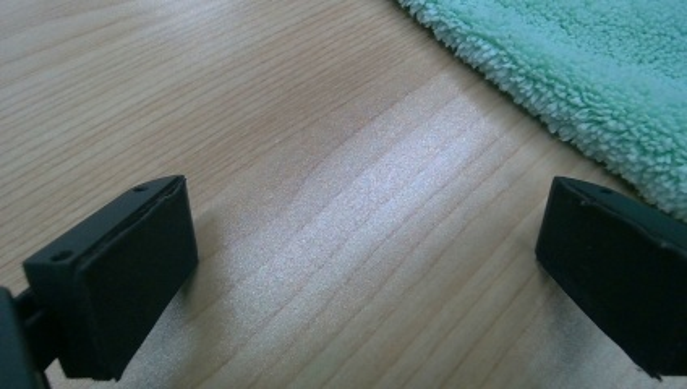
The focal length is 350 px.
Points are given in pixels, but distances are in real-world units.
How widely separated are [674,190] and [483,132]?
4.9 centimetres

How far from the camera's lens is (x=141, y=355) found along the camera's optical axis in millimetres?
86

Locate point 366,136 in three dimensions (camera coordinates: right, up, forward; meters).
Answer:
(0.007, 0.018, 0.111)

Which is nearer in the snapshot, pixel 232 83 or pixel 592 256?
pixel 592 256

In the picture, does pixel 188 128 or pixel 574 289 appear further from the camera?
pixel 188 128

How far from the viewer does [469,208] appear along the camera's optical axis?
0.335 ft

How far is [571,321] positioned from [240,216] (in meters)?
0.093

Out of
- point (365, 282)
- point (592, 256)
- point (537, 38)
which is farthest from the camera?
point (537, 38)

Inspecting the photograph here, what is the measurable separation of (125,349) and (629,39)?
171 millimetres

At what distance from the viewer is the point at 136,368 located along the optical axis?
8.5cm

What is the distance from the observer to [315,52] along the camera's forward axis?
0.407 ft

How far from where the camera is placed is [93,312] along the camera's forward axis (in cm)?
5.5

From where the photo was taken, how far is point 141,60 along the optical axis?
122mm

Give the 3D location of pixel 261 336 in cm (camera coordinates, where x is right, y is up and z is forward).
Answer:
(-2.1, -3.6, 8.8)

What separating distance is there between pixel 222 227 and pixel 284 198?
1.9 centimetres

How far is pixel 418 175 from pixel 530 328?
5.0cm

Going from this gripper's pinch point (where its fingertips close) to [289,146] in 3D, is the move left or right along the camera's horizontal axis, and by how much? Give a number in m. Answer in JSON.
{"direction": "left", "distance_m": 0.026}

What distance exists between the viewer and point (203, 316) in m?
0.090

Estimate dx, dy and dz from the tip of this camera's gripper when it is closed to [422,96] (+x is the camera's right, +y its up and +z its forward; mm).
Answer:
(17, 40, 4)

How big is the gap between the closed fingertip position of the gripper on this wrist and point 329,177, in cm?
2.0

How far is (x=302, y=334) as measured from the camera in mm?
88

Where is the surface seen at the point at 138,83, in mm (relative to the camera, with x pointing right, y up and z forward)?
(-69, 38, 118)

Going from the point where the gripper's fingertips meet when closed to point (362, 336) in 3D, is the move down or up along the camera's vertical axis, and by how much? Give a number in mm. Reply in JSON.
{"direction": "down", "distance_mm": 28}

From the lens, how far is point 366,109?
0.377 ft

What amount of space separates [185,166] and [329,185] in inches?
1.74

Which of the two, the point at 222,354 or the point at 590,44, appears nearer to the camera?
the point at 222,354

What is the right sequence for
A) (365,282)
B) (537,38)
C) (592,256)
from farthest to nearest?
1. (537,38)
2. (365,282)
3. (592,256)
